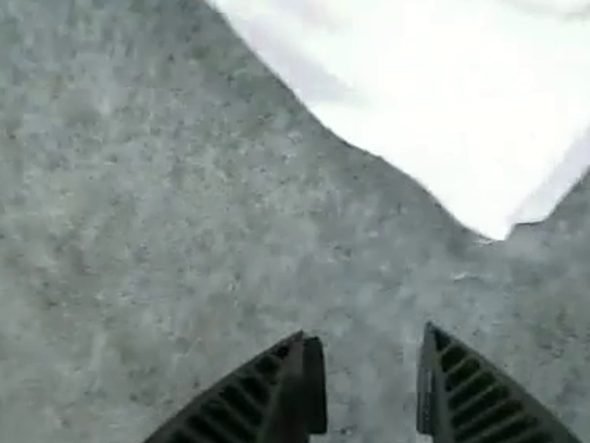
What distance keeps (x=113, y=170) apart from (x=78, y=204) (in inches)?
0.59

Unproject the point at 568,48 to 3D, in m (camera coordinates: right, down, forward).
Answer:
(0.061, -0.039, 0.158)

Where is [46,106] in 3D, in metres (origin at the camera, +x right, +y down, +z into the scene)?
(-0.061, -0.028, 0.189)

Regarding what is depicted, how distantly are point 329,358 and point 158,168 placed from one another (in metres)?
0.073

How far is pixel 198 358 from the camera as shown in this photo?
216mm

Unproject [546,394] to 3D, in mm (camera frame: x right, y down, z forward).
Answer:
(75, 52, 206)

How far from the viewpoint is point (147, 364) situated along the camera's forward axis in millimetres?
220

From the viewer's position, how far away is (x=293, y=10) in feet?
0.539

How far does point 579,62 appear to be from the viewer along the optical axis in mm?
159

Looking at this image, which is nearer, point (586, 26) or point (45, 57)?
point (586, 26)

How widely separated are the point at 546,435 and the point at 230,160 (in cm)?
11.3

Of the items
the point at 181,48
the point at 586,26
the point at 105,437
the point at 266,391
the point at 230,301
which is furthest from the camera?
the point at 105,437

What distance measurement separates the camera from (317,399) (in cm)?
12.9

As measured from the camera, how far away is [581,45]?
15.8cm

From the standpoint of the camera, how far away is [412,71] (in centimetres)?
16.6

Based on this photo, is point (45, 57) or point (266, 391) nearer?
point (266, 391)

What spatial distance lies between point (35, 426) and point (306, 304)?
0.328ft

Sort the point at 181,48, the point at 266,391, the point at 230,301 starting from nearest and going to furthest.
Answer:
the point at 266,391, the point at 181,48, the point at 230,301

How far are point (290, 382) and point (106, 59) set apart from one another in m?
0.101

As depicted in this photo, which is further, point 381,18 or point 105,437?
point 105,437

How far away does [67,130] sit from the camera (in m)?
0.191

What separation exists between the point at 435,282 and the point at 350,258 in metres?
0.025

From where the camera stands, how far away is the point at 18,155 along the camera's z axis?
0.643 feet
